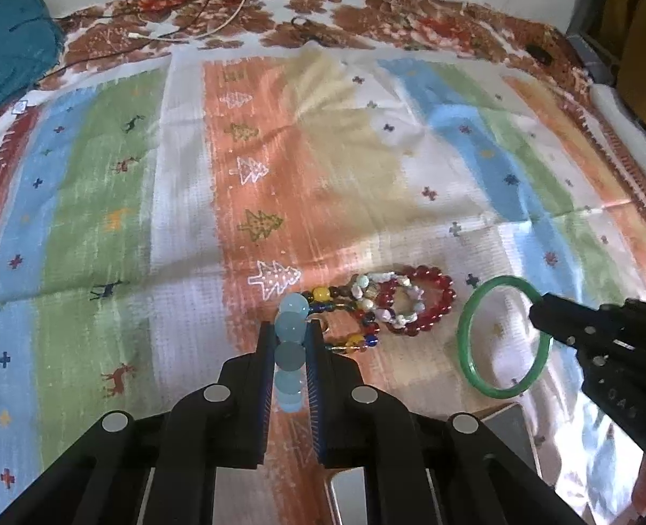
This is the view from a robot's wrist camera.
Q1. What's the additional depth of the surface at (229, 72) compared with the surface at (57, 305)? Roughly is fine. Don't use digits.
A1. Twenty-one centimetres

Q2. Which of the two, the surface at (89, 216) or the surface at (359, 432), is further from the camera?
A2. The surface at (89, 216)

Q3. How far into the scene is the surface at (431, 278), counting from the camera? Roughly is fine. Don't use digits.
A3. Thirty centimetres

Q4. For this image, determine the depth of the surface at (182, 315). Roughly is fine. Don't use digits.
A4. Twenty-four centimetres

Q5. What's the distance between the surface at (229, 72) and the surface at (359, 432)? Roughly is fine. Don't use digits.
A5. Fifty centimetres

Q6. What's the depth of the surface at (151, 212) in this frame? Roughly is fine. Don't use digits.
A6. Twenty-eight centimetres

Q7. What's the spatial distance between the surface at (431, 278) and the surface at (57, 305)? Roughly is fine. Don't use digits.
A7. Thirty-four centimetres

